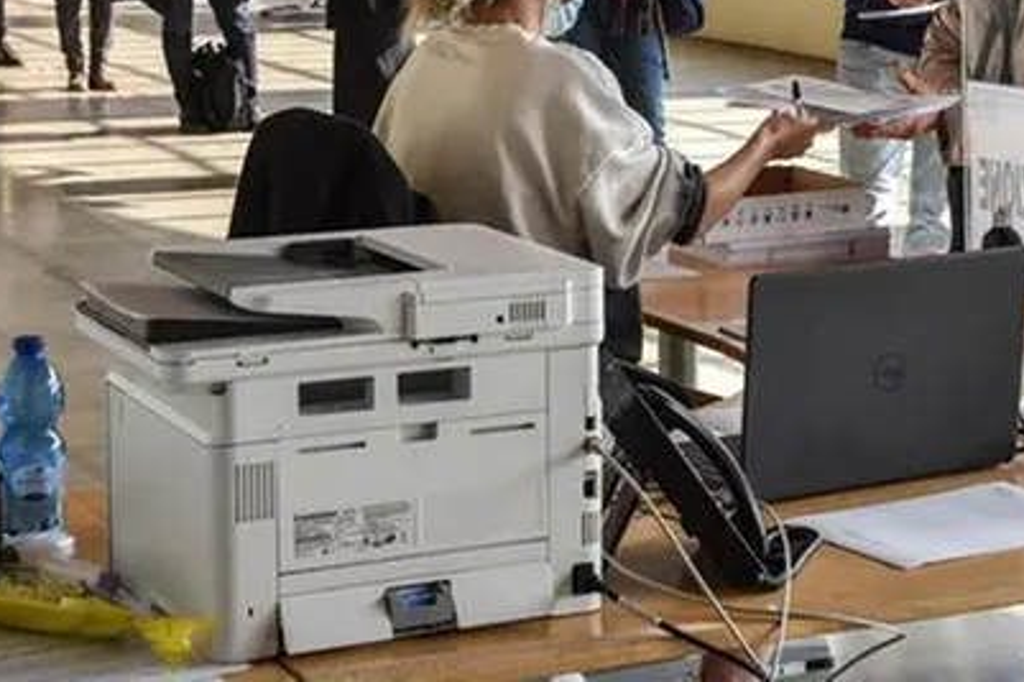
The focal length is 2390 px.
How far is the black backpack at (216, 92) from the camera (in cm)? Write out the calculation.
Edges: (217, 41), (217, 132)
Real span ~ 38.2 cm
Apparent span = 132 - 41 = 91 px
Depth = focal length * real span / apparent span = 2390 * 38.2 / 91 = 1003.3 cm
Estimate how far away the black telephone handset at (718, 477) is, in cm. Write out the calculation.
Edges: (601, 356), (803, 561)
Real span ~ 29.6 cm
Apparent span = sqrt((803 - 601)**2 + (561 - 356)**2) = 288 px
Depth = focal length * real span / apparent span = 2390 * 29.6 / 288 = 245.6 cm
